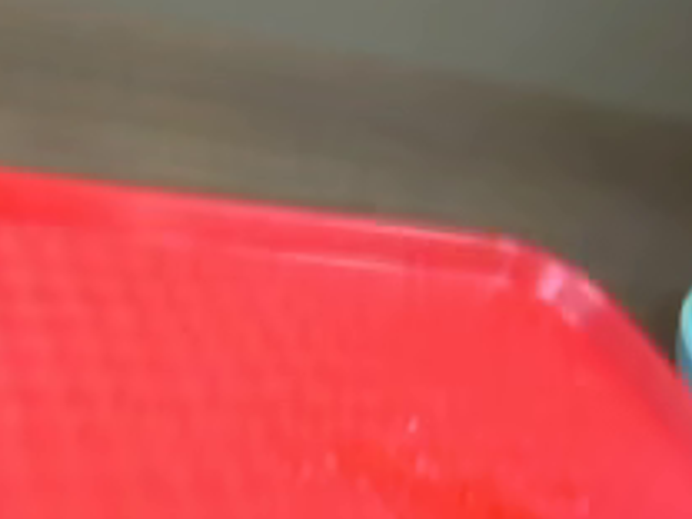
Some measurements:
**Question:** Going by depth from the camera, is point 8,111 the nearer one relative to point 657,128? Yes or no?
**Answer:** Yes.

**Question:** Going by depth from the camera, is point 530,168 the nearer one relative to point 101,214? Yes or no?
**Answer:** No.

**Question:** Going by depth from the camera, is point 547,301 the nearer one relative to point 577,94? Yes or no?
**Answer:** Yes.

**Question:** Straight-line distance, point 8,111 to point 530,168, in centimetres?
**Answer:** 33.9

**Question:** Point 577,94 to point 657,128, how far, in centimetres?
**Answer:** 6.9

